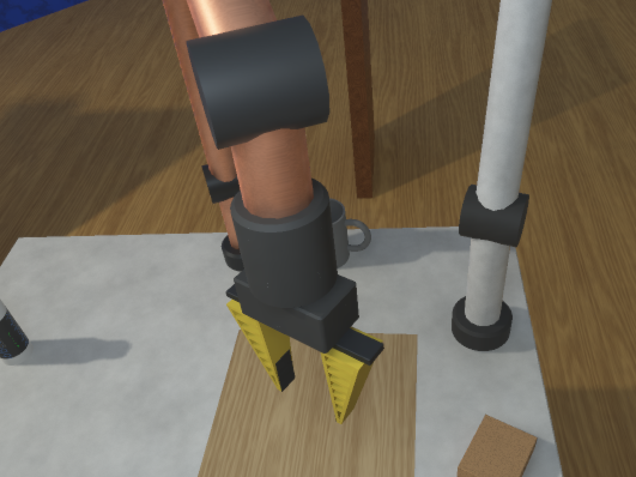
distance the spot at pixel column 332, row 205 to the box at column 496, row 458 ... 42.9 cm
closer to viewer the spot at pixel column 345, row 358 vs the box at column 496, row 458 ... The spot at pixel column 345, row 358
the spot at pixel column 332, row 205 minus the spot at pixel column 480, row 180 depth ... 27.0 cm
how much farther the spot at pixel column 509, row 330 is than the spot at pixel column 352, row 384 ... 36.4 cm
depth to the spot at pixel column 77, row 275 ... 97.4 cm
the spot at pixel column 352, row 384 / the spot at pixel column 480, row 180 distance ... 32.1 cm
the spot at pixel column 189, row 84 camera depth ... 71.4 cm
straight-line distance the spot at pixel column 345, row 358 to the spot at pixel column 189, row 84 ... 43.6 cm
